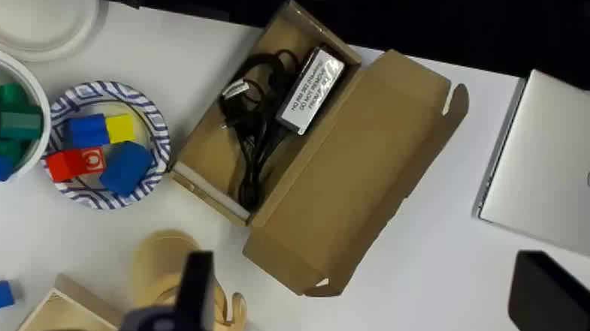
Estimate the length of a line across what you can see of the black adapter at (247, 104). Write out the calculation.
Physical size: about 9.7 cm
Edge pixels: (224, 89), (290, 131)
Size in pixels = sqrt((290 - 224)^2 + (131 - 89)^2) = 78 px
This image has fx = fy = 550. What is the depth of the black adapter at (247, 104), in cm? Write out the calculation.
Depth = focal length * physical size / size in pixels = 550 * 9.7 / 78 = 68.4 cm
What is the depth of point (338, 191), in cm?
74.6
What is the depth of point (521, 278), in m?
0.155
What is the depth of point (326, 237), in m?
0.752
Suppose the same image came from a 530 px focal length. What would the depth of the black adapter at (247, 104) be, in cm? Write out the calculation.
Depth = focal length * physical size / size in pixels = 530 * 9.7 / 78 = 65.9 cm
